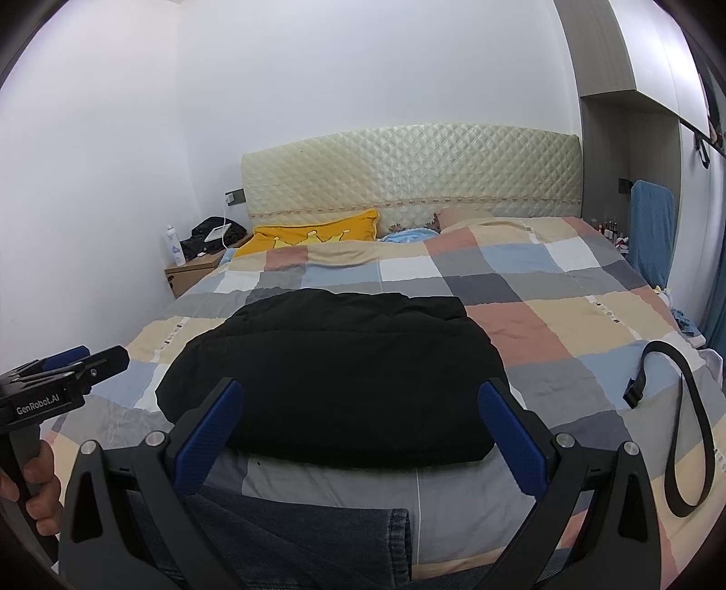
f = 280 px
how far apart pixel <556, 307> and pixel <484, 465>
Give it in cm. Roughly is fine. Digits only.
51
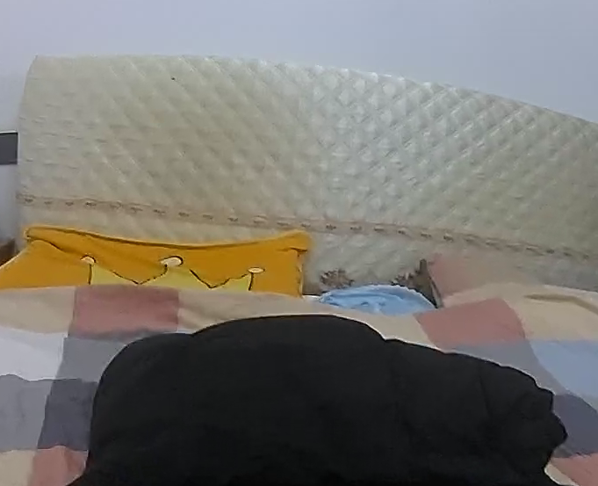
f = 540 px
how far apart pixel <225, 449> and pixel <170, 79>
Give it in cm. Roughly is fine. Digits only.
98
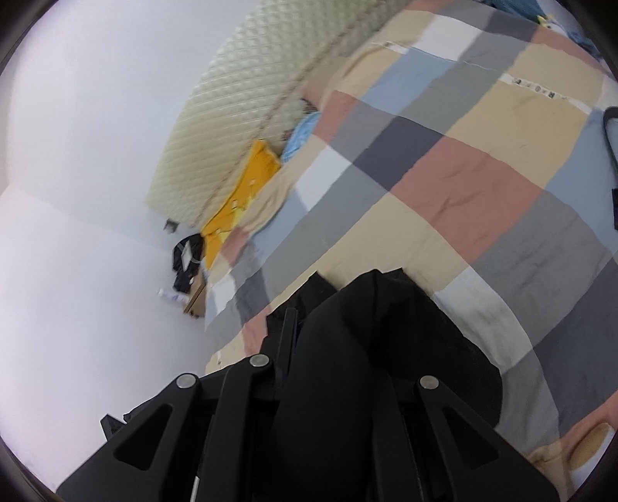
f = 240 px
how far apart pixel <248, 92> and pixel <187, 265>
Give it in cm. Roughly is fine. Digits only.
112
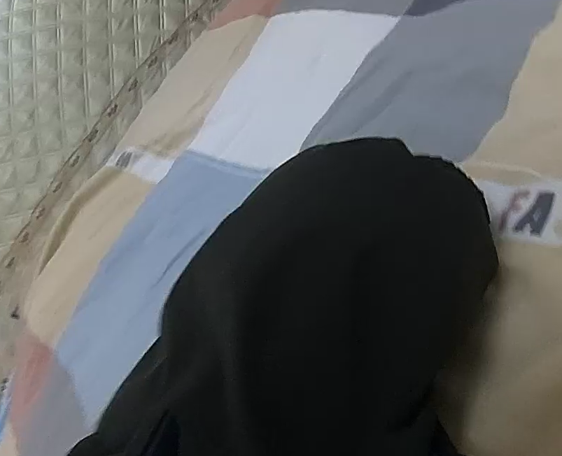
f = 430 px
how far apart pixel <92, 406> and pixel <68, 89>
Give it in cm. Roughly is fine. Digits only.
60
